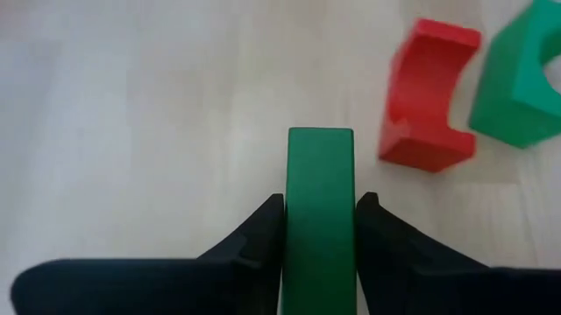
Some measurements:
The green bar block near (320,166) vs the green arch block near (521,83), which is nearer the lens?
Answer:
The green bar block
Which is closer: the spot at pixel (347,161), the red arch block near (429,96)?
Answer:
The spot at pixel (347,161)
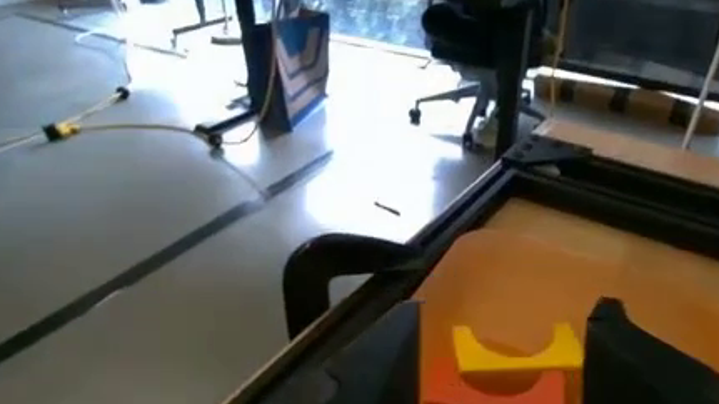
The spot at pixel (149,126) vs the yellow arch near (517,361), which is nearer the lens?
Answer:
The yellow arch near (517,361)
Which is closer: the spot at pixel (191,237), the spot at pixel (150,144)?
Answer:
The spot at pixel (191,237)
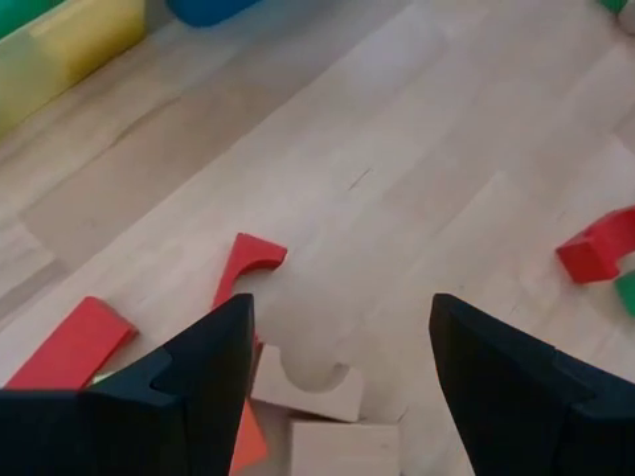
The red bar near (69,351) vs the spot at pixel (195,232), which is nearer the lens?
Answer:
The red bar near (69,351)
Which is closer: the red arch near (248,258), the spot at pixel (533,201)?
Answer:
The red arch near (248,258)
